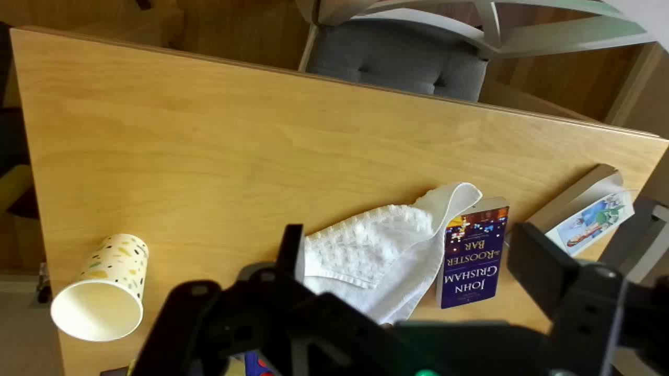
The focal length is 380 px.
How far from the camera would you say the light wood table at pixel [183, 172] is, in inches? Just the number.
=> 19.3
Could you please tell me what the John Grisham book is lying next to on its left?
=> A white cloth
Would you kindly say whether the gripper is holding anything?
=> Nothing that can be clearly seen
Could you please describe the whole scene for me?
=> A light wooden table holds a patterned paper cup, a crumpled white cloth and some books, including one by John Grisham. Black gripper parts reach in from the bottom of the view. A chair with a grey tufted cushion and a light frame stands beyond the table's edge.
